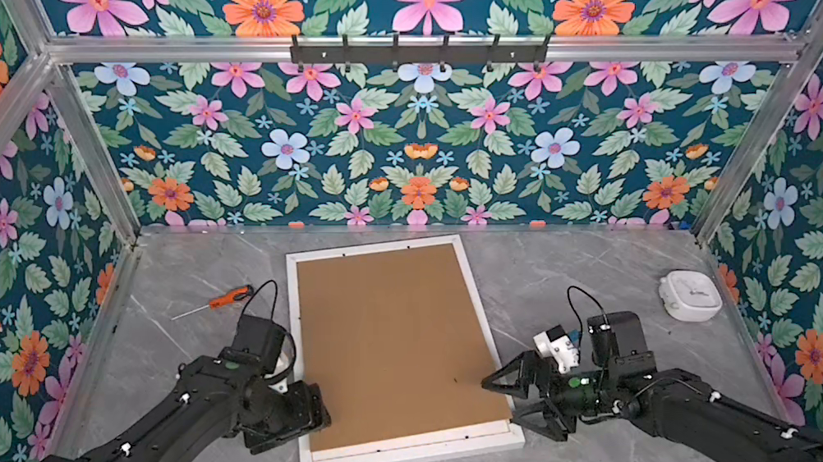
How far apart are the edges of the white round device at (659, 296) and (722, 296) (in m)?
0.117
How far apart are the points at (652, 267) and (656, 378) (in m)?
0.536
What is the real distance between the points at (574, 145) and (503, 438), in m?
0.559
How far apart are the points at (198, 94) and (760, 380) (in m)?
1.095
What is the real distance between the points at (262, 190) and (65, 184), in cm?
34.4
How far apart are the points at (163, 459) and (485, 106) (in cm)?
79.6
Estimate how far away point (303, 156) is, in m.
1.129
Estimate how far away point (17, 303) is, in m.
0.920
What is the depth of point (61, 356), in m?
1.037
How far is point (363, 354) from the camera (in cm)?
99.7
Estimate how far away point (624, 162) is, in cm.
114.1
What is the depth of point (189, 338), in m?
1.063
